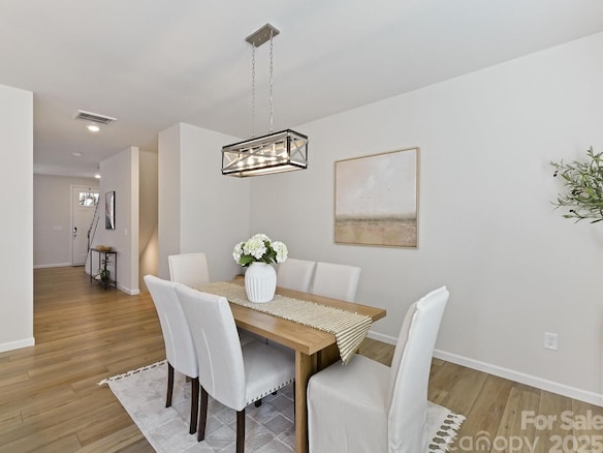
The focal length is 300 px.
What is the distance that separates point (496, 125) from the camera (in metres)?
2.53

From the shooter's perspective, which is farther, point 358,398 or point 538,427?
point 538,427

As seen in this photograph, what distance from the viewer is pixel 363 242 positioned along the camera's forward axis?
3.37 m

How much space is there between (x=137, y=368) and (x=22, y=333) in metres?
1.50

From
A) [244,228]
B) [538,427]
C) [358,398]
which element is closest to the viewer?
[358,398]

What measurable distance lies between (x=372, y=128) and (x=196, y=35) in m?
1.99

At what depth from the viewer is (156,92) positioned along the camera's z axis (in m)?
3.05

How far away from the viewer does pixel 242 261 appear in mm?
2126

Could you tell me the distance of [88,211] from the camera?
8.64 metres

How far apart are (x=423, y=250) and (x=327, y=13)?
2179 millimetres

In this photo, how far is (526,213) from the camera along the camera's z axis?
2398 millimetres

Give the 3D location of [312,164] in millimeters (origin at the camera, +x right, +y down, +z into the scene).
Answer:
(142, -815, 3910)

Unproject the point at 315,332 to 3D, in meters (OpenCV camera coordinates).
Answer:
(0.07, 0.57, 1.60)

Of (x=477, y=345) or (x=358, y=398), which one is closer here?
(x=358, y=398)

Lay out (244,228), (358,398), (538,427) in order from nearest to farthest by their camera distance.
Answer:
(358,398) < (538,427) < (244,228)

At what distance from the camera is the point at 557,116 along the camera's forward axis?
2.27 m

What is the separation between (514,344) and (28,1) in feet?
13.8

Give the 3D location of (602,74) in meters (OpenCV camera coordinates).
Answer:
(2.12, -1.07, 2.11)

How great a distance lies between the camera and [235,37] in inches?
84.1

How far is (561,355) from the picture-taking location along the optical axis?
2278 mm

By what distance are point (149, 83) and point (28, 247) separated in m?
2.12

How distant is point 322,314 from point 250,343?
0.59 meters

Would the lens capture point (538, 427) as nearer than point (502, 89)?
Yes
